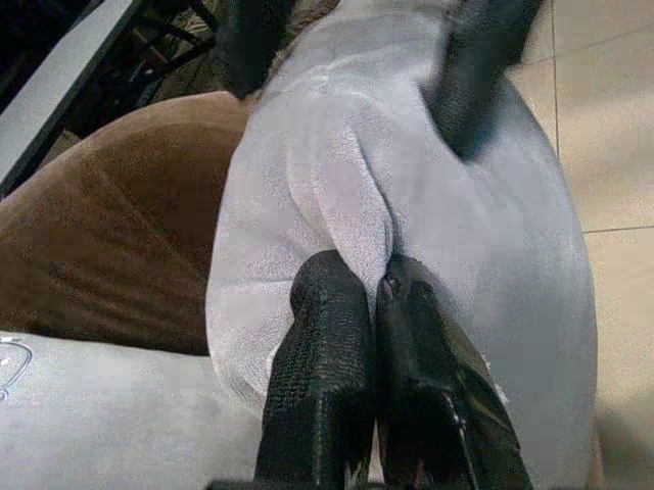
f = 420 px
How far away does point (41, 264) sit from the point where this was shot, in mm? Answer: About 541mm.
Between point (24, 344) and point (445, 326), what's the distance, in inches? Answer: About 18.2in.
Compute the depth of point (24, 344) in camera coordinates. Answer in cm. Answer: About 40.1cm.
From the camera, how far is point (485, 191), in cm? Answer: About 11.2cm.
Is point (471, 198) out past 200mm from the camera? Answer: Nope.
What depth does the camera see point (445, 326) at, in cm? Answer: About 6.9cm.
